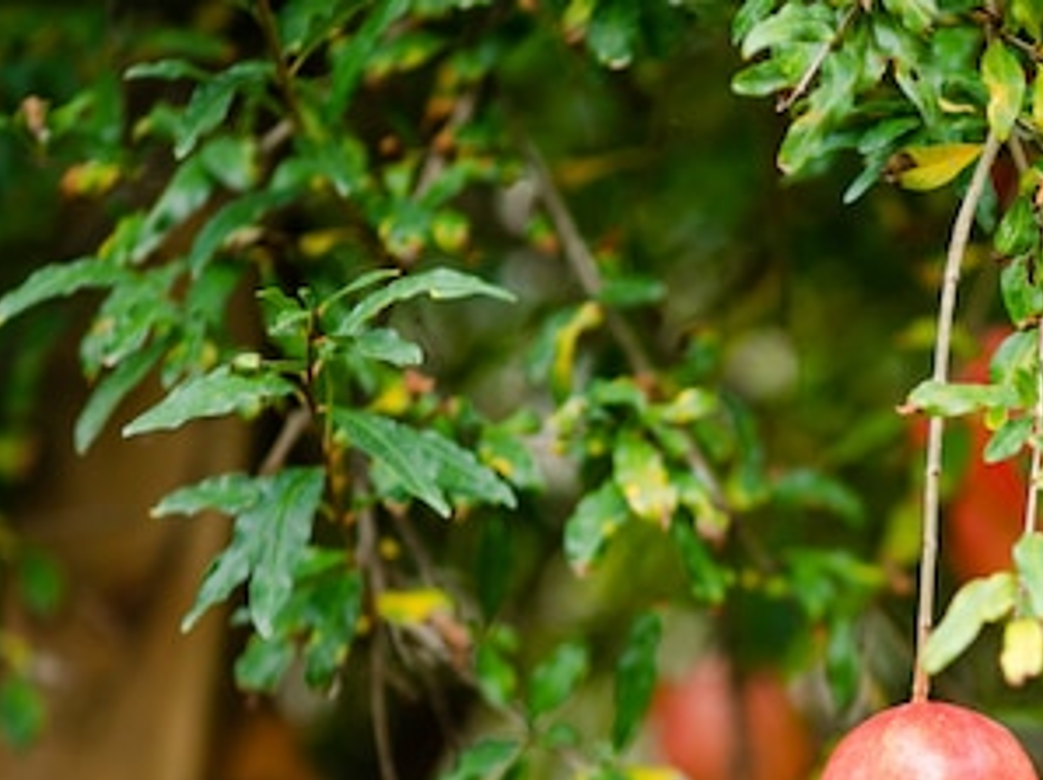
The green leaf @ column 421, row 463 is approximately 2 cm in width.
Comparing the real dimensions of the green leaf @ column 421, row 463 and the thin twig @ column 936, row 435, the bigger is the thin twig.
